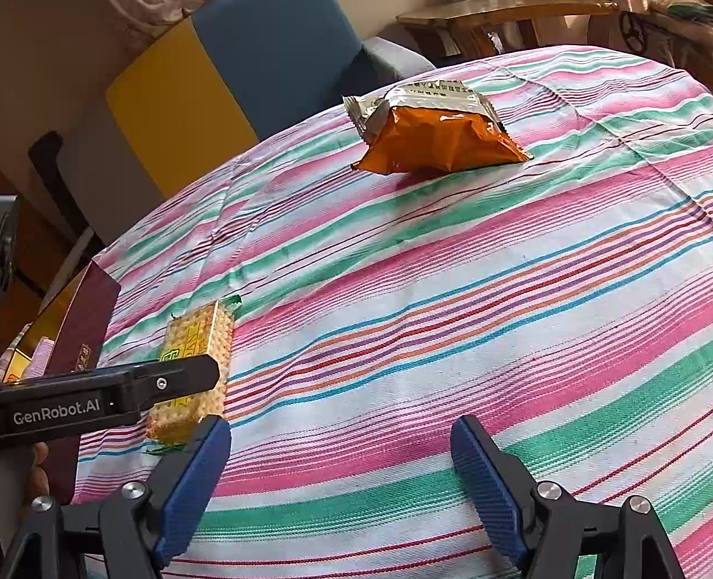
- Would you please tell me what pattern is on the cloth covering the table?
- Multicoloured stripes
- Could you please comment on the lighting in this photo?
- The tabletop is brightly lit, while the background at the left is dimmer.
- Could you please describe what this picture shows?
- A gripper with dark blue pads is held over a table covered in a colourful striped cloth, with an orange and silver packet, a clear-wrapped snack and a dark red box on it, and a chair behind.
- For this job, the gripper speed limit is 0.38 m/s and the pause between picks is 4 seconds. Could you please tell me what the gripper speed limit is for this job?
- 0.38 m/s
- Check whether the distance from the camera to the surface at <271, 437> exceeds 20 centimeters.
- nope
